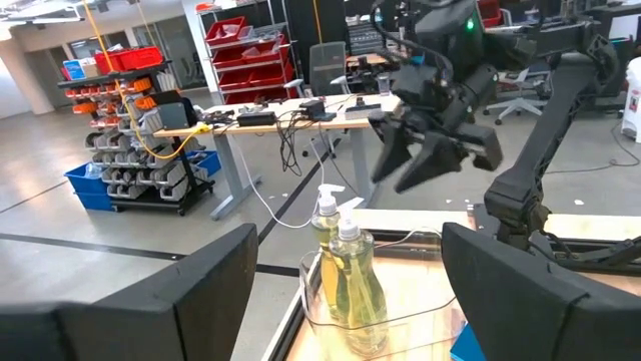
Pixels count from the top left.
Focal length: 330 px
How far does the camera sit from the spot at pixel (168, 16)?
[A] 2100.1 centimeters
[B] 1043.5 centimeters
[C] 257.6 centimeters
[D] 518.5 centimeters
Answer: D
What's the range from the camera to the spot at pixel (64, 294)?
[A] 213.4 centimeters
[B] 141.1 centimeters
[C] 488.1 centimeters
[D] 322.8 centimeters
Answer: A
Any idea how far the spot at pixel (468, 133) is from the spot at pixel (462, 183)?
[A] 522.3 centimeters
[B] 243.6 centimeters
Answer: B
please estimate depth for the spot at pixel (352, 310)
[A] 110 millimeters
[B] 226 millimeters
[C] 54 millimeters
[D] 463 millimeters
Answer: D
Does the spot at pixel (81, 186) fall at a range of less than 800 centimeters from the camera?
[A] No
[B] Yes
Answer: B
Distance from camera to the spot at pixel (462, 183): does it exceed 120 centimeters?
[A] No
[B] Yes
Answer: B
